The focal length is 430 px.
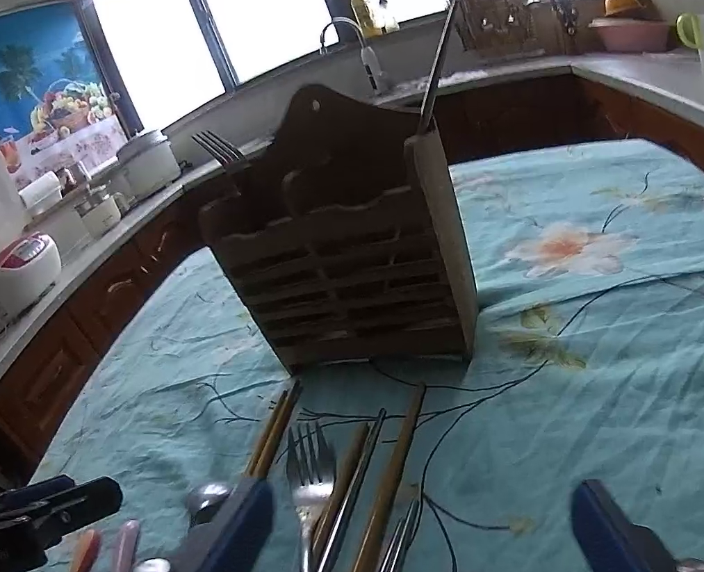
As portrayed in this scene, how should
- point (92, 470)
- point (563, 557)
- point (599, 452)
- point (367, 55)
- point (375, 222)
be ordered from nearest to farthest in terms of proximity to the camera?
point (563, 557) → point (599, 452) → point (375, 222) → point (92, 470) → point (367, 55)

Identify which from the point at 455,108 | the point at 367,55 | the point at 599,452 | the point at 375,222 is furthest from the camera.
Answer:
the point at 367,55

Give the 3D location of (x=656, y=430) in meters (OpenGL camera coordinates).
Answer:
(0.139, -0.062, -0.152)

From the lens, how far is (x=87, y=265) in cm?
107.0

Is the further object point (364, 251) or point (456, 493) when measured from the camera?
point (364, 251)

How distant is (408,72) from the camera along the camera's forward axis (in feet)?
5.37

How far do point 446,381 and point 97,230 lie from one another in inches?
65.79

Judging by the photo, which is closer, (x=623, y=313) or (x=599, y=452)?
(x=599, y=452)

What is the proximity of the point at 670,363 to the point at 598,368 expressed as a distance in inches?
1.65

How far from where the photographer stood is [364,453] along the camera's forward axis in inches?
8.42

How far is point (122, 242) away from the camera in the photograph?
1.20 m

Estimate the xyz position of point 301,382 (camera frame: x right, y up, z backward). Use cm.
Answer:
(-3.5, -6.5, -28.7)

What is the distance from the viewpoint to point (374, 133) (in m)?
0.25

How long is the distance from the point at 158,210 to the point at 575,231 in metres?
1.37

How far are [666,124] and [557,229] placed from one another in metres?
0.45

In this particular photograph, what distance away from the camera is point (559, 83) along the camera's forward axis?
102.5cm

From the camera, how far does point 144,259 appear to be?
4.232 feet

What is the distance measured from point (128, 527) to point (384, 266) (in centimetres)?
24.1

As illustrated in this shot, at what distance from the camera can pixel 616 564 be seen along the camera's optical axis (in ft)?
0.20

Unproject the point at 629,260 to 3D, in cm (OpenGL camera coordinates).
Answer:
(19.7, 2.6, -26.1)

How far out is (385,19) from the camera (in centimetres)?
153.4

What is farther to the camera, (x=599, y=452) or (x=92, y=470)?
(x=92, y=470)

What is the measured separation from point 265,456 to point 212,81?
212.2cm
